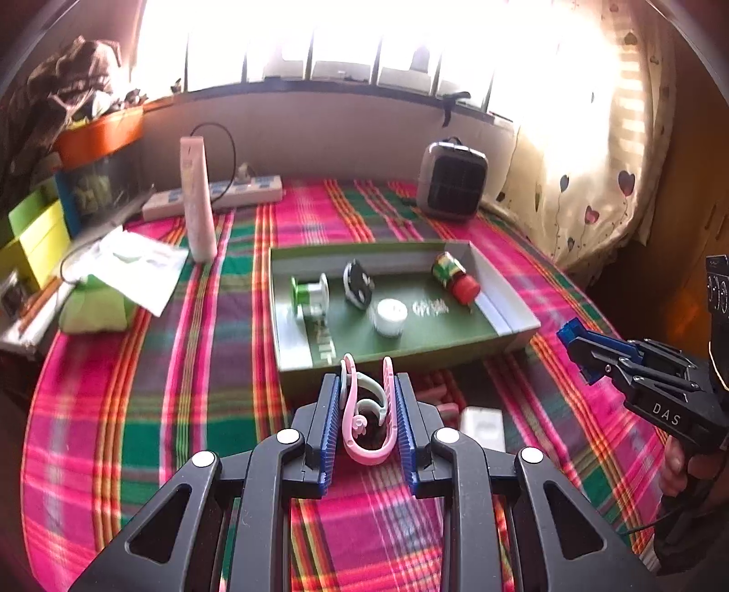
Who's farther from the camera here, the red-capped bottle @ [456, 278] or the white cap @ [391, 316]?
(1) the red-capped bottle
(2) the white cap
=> (1)
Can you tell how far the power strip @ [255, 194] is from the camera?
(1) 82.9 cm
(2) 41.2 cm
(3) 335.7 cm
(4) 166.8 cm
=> (2)
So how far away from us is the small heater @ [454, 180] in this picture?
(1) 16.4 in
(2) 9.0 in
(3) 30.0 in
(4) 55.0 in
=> (1)
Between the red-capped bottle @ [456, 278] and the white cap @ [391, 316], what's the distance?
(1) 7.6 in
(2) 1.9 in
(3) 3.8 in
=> (3)
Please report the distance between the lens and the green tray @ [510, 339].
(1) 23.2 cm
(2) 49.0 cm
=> (1)
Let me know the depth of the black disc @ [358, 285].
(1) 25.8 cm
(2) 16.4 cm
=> (1)
